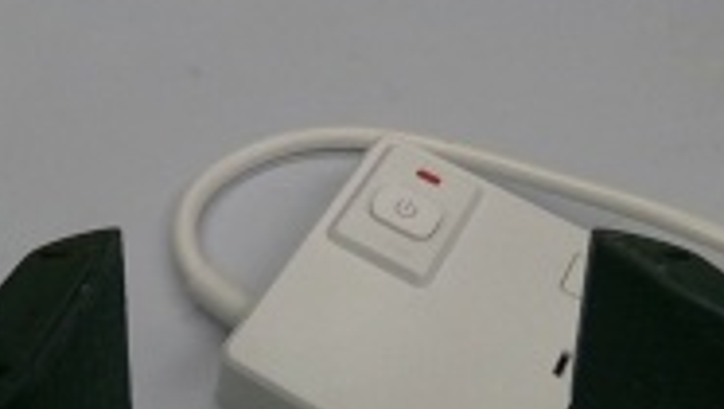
1. Depth to the point at 554,13, please. Roughly is fine.
The picture puts the point at 554,13 at a depth of 32 cm.
2. Camera-to-point at 698,68 range? Roughly is fine.
The z-distance from the camera to the point at 698,68 is 32 cm.
3. Can you tell how far the point at 181,13 is from the camera? Roughly is fine.
The point at 181,13 is at a depth of 30 cm.
4. Figure out whether the point at 504,309 or the point at 161,138 is nearer the camera.
Of the two, the point at 161,138 and the point at 504,309, the one nearest the camera is the point at 504,309.
5. The point at 698,68 is how far from the point at 173,259? Roughly is fine.
Measured in 3D, the distance from the point at 173,259 to the point at 698,68 is 20 cm.
6. How far does the camera sit from the point at 566,297? Roughly is fine.
Looking through the camera, the point at 566,297 is about 22 cm away.
7. what is distance between the point at 181,13 and the point at 161,138
Roughly is fine.
Measured in 3D, the distance from the point at 181,13 to the point at 161,138 is 6 cm.
8. what's the real distance the point at 554,13 to the point at 504,309
Roughly is fine.
The direct distance between the point at 554,13 and the point at 504,309 works out to 15 cm.
